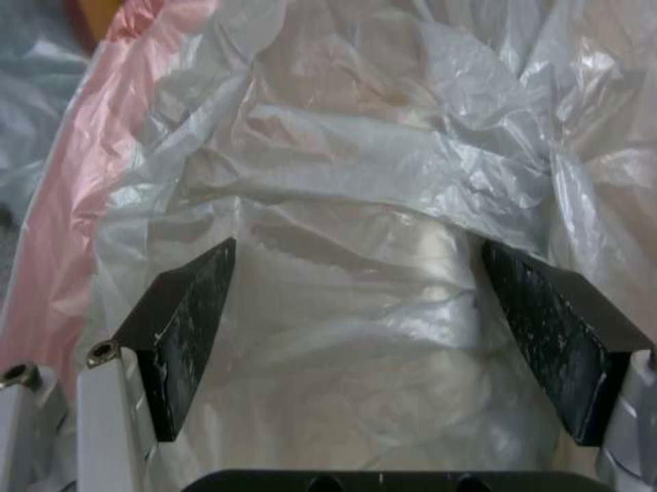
> How far is the surface at 84,45 from where the picture was taken, in m?
0.278 m
> Give the depth of the surface at 23,187 relative to the camera. (in m)
0.217 m
> Depth reading at the surface at 22,75, in m?
0.256 m
> What distance is the surface at 23,175 from the camera at, in m?
0.217 m
> Is it more than 0.16 m from the camera to the surface at 18,151?
Yes
> If I drew a straight line from the surface at 22,75 to the surface at 18,151, how long would it be, in m?
0.070 m
